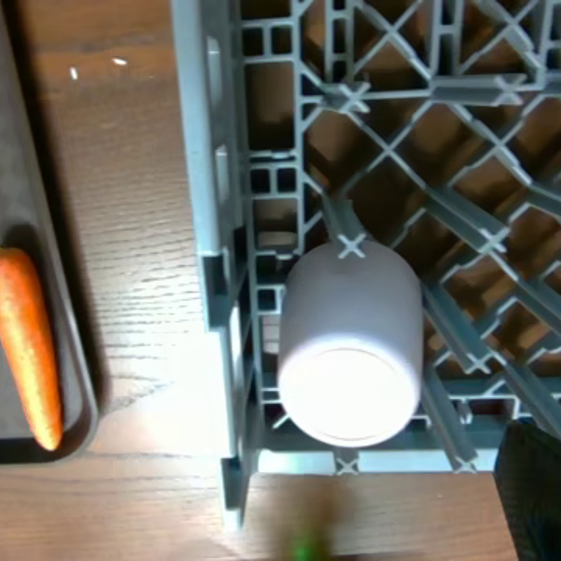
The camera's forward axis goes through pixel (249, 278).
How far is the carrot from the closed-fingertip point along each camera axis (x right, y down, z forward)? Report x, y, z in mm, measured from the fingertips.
-132, -28, 188
